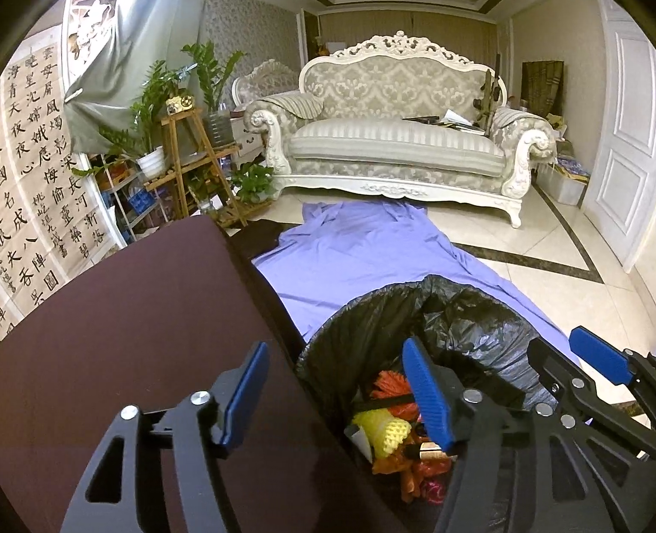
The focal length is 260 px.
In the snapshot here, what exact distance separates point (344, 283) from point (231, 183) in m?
0.929

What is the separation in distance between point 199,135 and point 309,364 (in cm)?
133.1

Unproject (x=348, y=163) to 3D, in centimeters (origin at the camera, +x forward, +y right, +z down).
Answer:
(144.0, 11.8, -60.1)

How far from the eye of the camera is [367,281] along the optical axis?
3.502ft

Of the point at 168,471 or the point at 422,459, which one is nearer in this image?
the point at 168,471

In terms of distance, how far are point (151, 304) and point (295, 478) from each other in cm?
18.9

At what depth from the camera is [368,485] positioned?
0.301 ft

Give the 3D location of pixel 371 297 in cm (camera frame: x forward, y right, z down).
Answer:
(27.4, 4.6, 3.3)

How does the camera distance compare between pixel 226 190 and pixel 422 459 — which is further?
pixel 226 190

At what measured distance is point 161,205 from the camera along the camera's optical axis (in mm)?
1378

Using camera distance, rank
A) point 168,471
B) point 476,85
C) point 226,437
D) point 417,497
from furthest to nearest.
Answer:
point 476,85 > point 417,497 > point 168,471 > point 226,437

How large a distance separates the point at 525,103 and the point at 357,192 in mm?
2831

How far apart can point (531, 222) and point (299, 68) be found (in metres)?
4.081

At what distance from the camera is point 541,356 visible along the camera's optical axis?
98 millimetres

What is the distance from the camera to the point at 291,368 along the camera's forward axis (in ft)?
0.487

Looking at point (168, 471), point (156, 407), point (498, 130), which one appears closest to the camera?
point (168, 471)

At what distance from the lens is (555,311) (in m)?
0.820

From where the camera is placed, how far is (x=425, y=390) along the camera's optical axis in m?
0.082

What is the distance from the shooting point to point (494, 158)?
1100 millimetres

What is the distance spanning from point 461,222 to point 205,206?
147.0 cm

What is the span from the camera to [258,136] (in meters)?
2.431

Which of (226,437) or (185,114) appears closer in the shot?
(226,437)

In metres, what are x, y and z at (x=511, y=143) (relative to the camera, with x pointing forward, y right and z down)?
(1.057, 0.984, -0.686)
